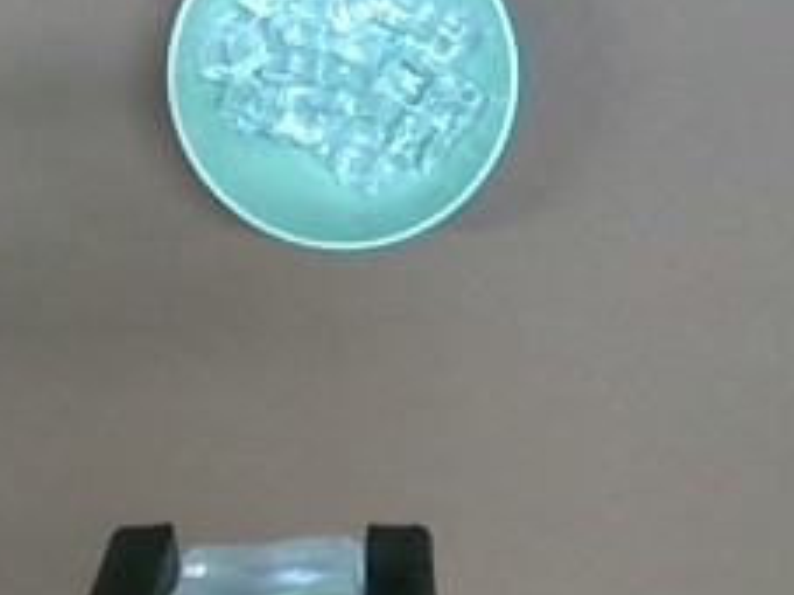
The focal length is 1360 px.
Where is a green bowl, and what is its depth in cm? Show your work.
Pixel: (267, 180)
Edge pixels: (169, 75), (515, 75)
Apparent size = 515 - 169 = 346 px
True size: about 13.5 cm
Depth = focal length * true size / apparent size = 1360 * 13.5 / 346 = 53.1 cm
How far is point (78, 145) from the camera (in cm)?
57.8
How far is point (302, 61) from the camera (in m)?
0.547
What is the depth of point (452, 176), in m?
0.534
